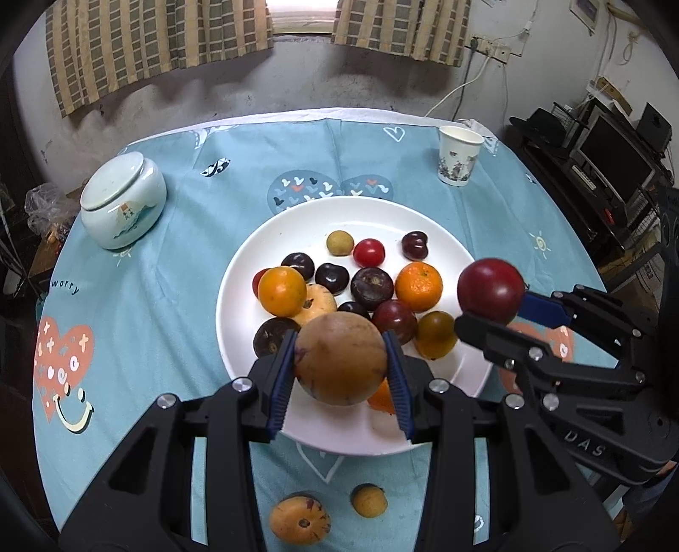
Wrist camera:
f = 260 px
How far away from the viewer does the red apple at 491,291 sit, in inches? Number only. 4.4
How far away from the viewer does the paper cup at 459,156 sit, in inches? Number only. 12.8
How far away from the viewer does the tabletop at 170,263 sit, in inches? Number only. 9.8
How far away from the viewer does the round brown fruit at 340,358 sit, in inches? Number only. 3.7
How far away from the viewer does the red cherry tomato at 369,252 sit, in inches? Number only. 9.8
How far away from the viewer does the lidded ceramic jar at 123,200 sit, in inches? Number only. 8.5
